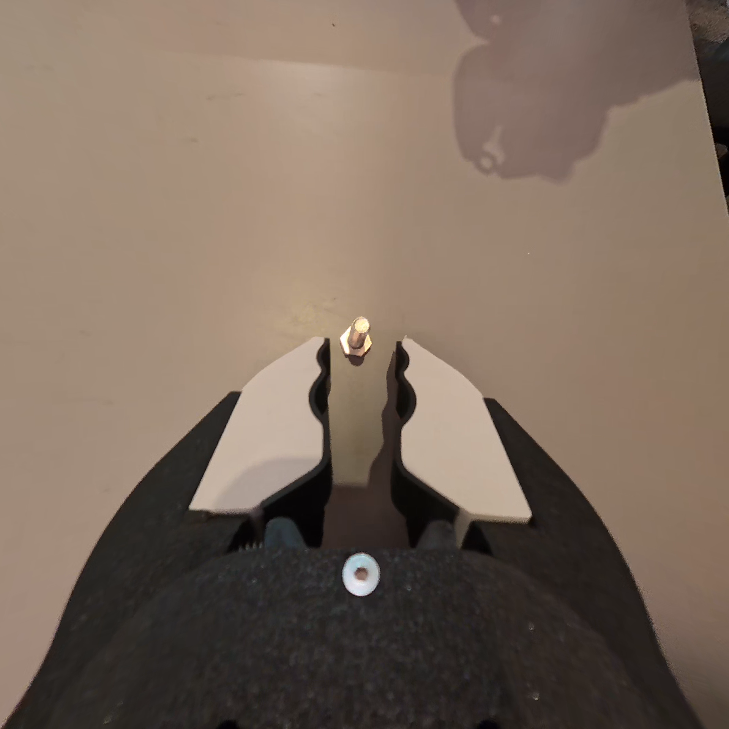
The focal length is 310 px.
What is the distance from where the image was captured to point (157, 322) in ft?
0.459

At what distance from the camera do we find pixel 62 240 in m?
0.140

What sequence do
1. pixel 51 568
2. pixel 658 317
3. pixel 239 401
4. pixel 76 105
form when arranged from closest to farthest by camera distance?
pixel 239 401, pixel 51 568, pixel 76 105, pixel 658 317

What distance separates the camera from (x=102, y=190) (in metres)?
0.147

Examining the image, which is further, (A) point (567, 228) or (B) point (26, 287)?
(A) point (567, 228)

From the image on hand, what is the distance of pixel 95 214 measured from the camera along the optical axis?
5.69 inches

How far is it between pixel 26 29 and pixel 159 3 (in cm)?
6.7

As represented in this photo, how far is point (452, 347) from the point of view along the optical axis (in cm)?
15.8

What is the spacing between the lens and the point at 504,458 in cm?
7.5

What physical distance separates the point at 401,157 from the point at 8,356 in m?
0.211

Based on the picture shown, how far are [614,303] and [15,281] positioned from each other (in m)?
0.300

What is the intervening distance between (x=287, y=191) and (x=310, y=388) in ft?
0.396

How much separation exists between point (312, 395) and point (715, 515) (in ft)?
0.732

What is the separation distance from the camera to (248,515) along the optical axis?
62mm

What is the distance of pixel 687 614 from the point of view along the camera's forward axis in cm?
14.9

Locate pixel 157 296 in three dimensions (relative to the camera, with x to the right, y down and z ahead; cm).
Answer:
(-9.6, -3.1, 14.2)

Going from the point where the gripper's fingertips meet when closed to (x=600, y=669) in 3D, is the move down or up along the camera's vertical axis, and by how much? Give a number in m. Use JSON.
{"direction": "down", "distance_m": 0.050}

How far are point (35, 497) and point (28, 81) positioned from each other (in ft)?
0.650

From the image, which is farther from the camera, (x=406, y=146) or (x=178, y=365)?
(x=406, y=146)

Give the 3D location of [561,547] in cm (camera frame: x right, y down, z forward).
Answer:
(3.7, 3.4, 5.8)

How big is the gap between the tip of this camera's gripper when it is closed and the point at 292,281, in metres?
0.048

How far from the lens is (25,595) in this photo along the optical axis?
0.115 metres

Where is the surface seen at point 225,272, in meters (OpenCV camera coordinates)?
(-0.067, -0.045, 0.148)

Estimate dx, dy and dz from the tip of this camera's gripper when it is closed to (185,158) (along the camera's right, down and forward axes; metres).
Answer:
(-0.090, -0.095, 0.012)

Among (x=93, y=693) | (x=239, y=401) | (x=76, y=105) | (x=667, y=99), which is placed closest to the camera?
(x=93, y=693)

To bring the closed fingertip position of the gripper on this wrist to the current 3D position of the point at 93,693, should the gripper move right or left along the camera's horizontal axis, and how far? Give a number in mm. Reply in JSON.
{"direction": "left", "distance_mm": 33}

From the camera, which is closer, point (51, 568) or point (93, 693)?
point (93, 693)
